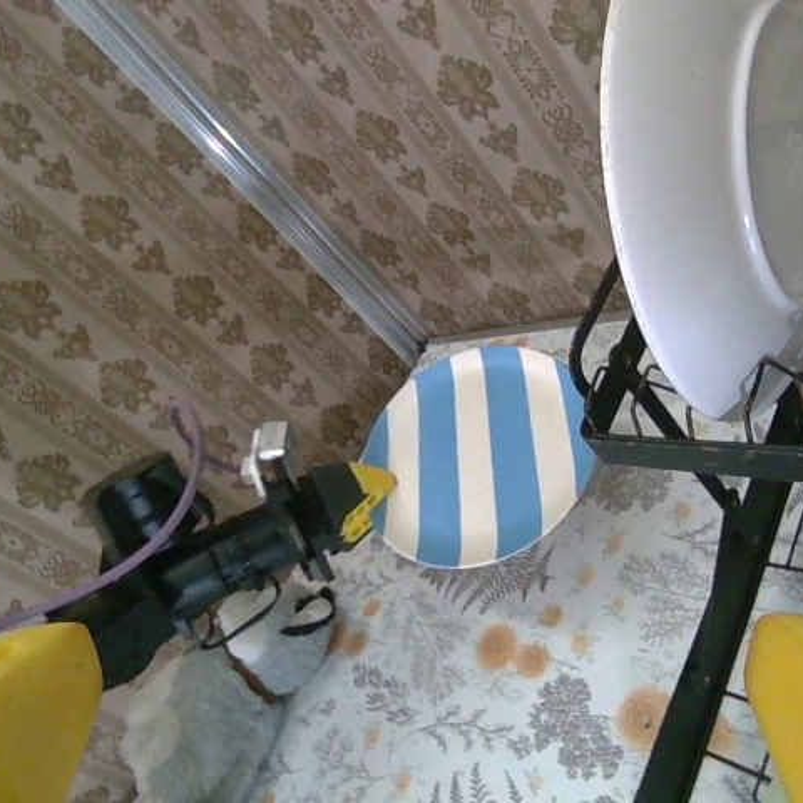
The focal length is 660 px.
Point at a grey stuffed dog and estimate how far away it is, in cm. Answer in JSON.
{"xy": [206, 715], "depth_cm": 60.7}
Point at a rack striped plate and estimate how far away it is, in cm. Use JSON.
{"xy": [489, 459], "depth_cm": 52.8}
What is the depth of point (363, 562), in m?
0.751
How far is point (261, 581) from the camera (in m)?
0.507
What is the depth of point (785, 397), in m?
0.439
